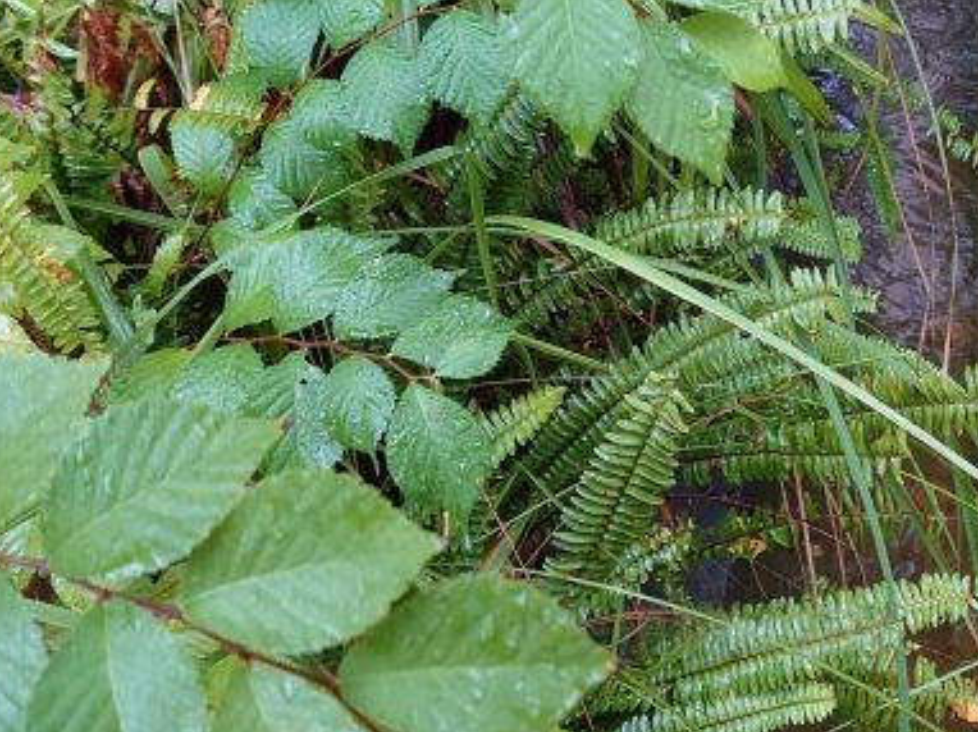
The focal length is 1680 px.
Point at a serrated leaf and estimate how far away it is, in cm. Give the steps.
Pixel: (474, 666)
Opposite edges: (339, 676), (605, 656)
Apparent size = √((605 - 339)² + (676 - 656)²) = 267 px
Physical size ≈ 10.6 cm
Depth = focal length × physical size / apparent size = 1680 × 10.6 / 267 = 66.7 cm
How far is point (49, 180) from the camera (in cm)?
136.7
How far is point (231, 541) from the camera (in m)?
0.67
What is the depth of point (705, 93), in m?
0.84
